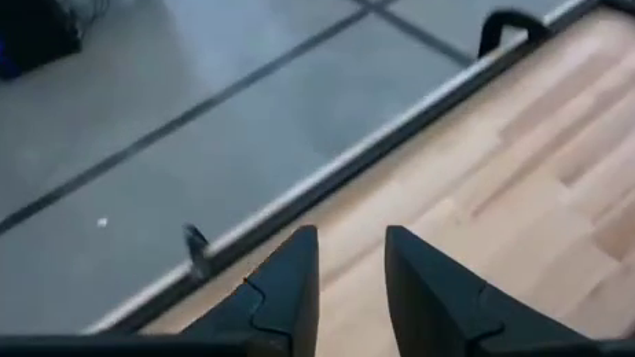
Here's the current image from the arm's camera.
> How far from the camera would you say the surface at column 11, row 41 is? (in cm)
I'd estimate 237.8 cm.
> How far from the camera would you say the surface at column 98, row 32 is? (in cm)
I'd estimate 263.2 cm.
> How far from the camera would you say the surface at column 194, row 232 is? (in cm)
I'd estimate 54.4 cm.
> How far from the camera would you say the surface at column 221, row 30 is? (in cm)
I'd estimate 241.2 cm.
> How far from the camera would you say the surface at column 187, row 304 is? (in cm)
I'd estimate 52.5 cm.
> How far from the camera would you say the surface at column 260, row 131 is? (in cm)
I'd estimate 190.5 cm.
